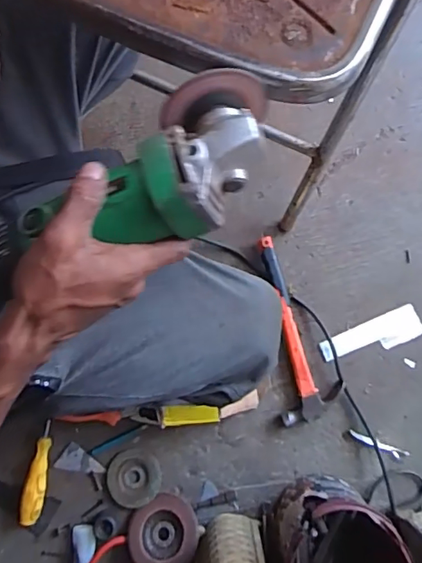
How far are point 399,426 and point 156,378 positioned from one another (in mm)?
402

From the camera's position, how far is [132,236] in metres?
0.355

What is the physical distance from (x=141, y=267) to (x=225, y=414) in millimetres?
398

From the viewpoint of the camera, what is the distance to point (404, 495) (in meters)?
0.739

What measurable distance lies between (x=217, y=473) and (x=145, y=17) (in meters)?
0.608

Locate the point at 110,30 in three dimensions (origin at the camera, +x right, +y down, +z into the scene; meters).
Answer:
(-0.081, -0.202, 0.374)

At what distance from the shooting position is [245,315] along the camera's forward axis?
0.537 meters

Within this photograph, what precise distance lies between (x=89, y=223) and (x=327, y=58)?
0.704 feet

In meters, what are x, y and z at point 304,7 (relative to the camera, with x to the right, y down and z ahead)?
(0.073, -0.215, 0.361)

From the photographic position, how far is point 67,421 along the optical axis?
2.382 ft

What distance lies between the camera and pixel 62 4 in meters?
0.367

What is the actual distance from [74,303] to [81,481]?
484 mm

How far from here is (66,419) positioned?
725mm

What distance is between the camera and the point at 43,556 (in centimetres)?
74.3

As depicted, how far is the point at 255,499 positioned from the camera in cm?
73.8

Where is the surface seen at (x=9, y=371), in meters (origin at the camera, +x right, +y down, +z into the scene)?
(-0.137, 0.058, 0.352)

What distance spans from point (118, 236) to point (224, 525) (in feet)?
1.651

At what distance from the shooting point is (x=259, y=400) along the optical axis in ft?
2.437
